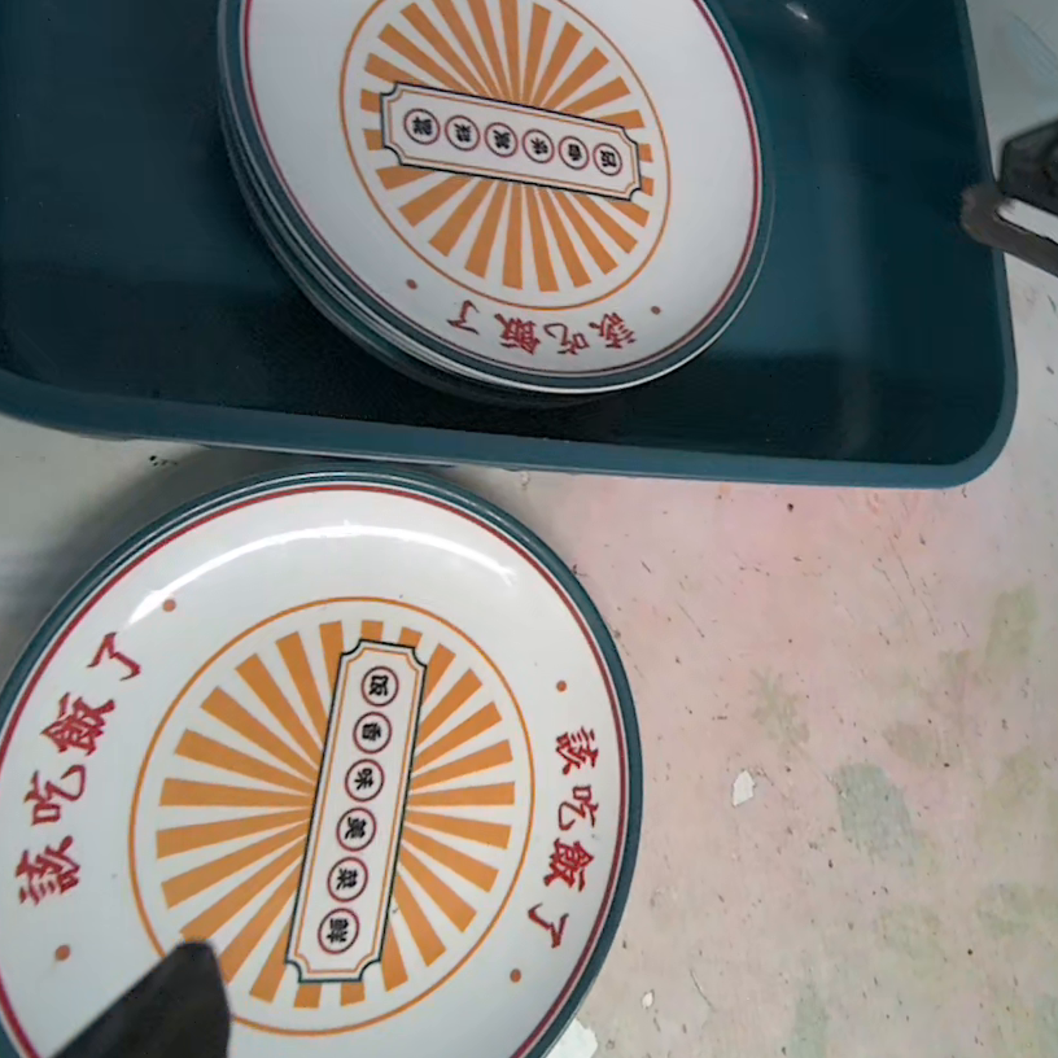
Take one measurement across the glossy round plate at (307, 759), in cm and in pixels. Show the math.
Real size ≈ 18.1 cm
Edges: (14, 674), (602, 959)
Apparent size = √((602 - 14)² + (959 - 674)²) = 653 px
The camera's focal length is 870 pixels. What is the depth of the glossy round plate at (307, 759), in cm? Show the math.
Depth = focal length · real size / apparent size = 870 · 18.1 / 653 = 24.1 cm
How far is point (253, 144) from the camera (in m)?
0.231
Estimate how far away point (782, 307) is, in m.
0.381
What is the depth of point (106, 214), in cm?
25.9
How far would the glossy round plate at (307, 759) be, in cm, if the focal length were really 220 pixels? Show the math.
Depth = focal length · real size / apparent size = 220 · 18.1 / 653 = 6.1 cm
